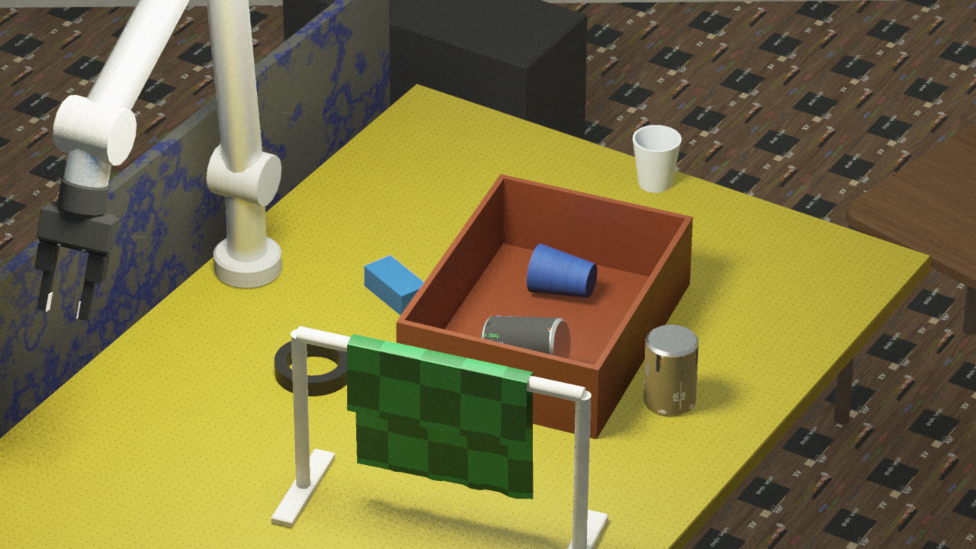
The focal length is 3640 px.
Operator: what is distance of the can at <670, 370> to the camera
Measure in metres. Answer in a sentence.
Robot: I'd say 5.04 m.
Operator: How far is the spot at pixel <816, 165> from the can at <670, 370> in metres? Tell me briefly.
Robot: 2.28 m
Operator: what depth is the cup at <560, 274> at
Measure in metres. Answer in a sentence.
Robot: I'd estimate 5.28 m.
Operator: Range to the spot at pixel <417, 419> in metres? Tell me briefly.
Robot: Roughly 4.79 m from the viewpoint.
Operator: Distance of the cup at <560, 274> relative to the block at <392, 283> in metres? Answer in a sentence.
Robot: I get 0.25 m.
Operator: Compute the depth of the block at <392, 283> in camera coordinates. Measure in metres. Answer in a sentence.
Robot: It's about 5.29 m away.
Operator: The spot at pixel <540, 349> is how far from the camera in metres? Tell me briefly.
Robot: 5.07 m.
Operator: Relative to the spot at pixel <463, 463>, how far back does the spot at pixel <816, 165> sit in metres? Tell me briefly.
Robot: About 2.41 m.
